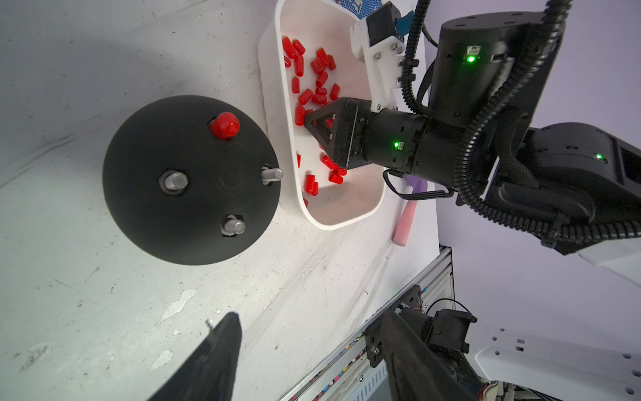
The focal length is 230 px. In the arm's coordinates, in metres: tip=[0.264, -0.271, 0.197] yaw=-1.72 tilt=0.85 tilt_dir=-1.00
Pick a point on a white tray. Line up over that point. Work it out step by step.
White tray: pixel (347, 222)
Where the gripper would land: (201, 257)
Offset right in the image ≈ 0.148 m
Offset up in the image ≈ 0.030 m
Image right, in the arm's axes = (cos(yaw), sin(yaw)) = (cos(-1.72), sin(-1.72)) = (-0.149, -0.989)
Image up, in the arm's axes = (-sin(yaw), cos(yaw)) = (0.989, -0.149)
Move = offset right × image right + offset up × image up = 0.148 × (-0.149, -0.989) + 0.030 × (0.989, -0.149) = (0.008, -0.151) m
Goal = tip + move = (0.264, -0.271) + (0.008, -0.151) = (0.272, -0.422) m
Distance to move = √(0.008² + (-0.151)²) = 0.151 m
Lined up already (within 0.02 m)? 0.151 ≥ 0.02, so no
